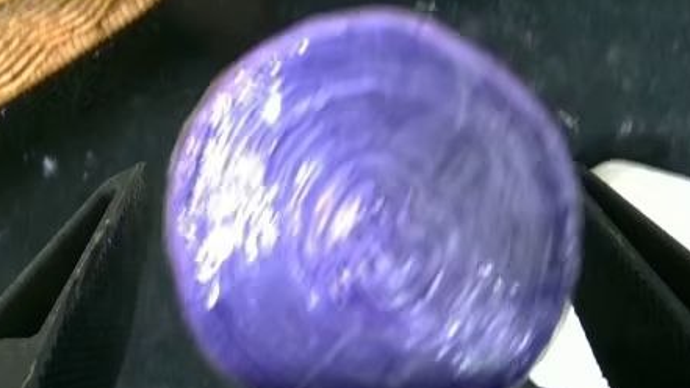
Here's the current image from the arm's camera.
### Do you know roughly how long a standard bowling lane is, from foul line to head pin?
about 18 metres (60 feet)

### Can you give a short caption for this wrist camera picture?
Shiny purple round object between gripper fingers

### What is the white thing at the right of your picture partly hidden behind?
the purple object and the gripper finger

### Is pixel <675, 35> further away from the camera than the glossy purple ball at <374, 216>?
Yes.

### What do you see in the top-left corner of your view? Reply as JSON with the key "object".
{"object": "part of a tan, ridged item that looks woven"}

